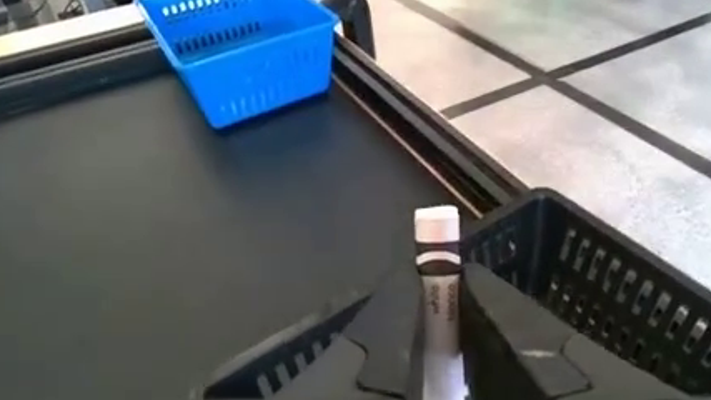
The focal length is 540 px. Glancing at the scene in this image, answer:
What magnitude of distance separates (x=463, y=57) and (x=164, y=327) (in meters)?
2.060

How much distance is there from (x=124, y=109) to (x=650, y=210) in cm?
134.1

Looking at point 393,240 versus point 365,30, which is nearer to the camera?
point 393,240

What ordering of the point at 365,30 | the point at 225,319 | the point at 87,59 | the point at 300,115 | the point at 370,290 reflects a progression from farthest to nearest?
the point at 365,30
the point at 87,59
the point at 300,115
the point at 225,319
the point at 370,290

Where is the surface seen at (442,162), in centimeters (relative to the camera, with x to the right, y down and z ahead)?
(5.0, -2.1, 31.0)

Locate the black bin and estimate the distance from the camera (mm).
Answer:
(641, 307), 191 mm

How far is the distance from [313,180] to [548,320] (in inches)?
10.08

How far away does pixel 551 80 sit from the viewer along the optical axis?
6.334 feet

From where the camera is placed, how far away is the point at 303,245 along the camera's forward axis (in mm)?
285

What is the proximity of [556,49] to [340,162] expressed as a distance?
2.047 metres

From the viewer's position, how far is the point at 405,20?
2.496 metres

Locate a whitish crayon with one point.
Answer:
(438, 267)

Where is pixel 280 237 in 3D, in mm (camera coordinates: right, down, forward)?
(-39, 20, 292)

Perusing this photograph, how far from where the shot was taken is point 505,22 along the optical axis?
2.362 meters

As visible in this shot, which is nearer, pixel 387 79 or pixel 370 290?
pixel 370 290

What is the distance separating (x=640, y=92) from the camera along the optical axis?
1807mm

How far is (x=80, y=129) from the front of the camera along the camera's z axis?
406 millimetres

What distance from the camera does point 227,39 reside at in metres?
0.476

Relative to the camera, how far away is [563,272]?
21.7cm
